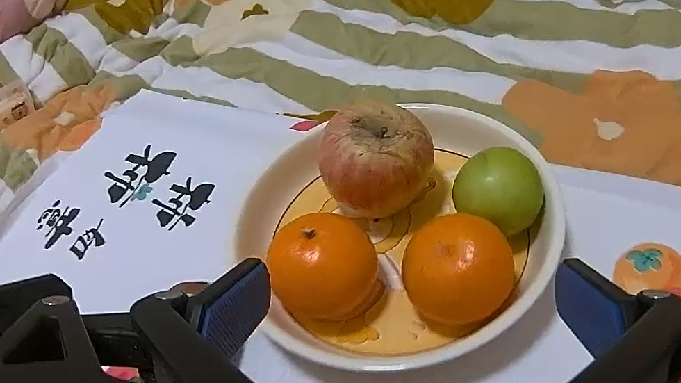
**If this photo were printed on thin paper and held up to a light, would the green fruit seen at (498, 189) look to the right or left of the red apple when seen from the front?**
right

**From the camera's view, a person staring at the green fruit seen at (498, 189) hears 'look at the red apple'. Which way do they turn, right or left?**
left

